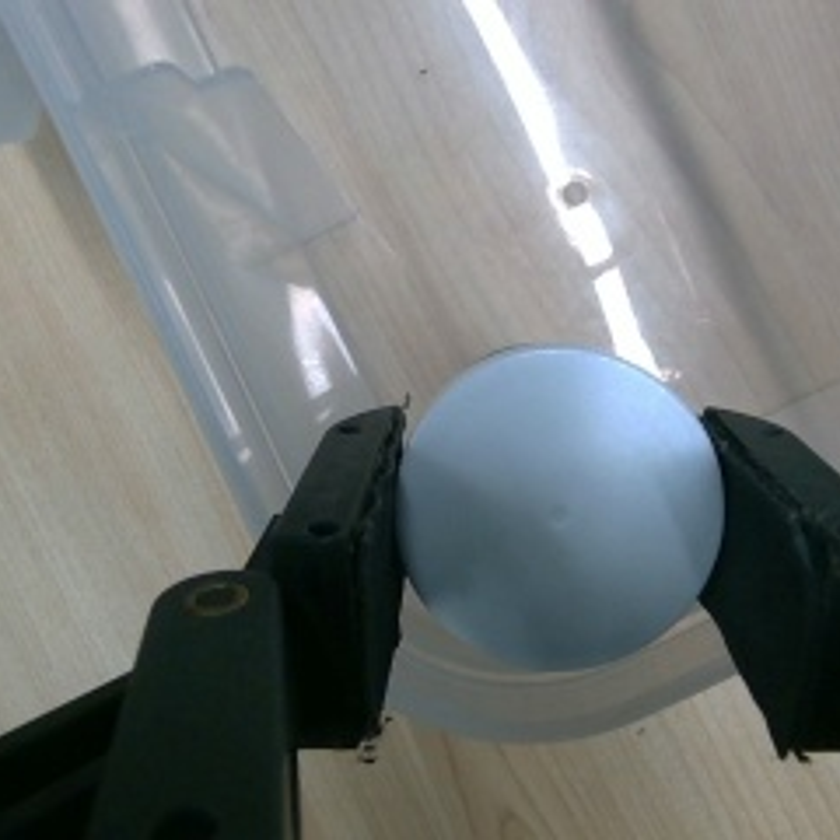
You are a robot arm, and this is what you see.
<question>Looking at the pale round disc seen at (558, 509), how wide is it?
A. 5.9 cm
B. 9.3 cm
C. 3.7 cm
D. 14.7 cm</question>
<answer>C</answer>
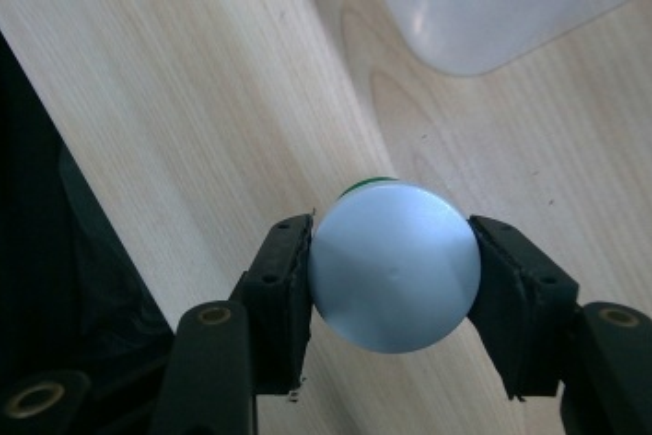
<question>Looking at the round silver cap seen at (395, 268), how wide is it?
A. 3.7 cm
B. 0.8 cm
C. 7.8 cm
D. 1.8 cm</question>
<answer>A</answer>
